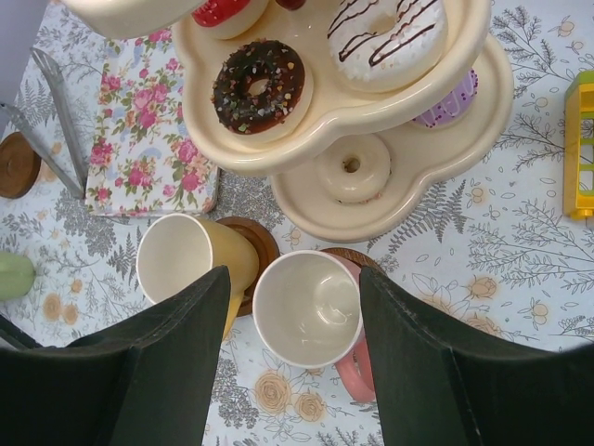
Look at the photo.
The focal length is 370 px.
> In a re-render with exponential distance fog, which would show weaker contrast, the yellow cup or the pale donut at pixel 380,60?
The yellow cup.
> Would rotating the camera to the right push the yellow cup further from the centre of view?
Yes.
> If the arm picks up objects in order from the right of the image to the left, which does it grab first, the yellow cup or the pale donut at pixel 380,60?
The pale donut.
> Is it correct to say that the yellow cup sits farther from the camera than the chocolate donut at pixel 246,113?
Yes.
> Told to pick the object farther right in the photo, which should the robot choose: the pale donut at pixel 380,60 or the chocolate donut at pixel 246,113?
The pale donut.
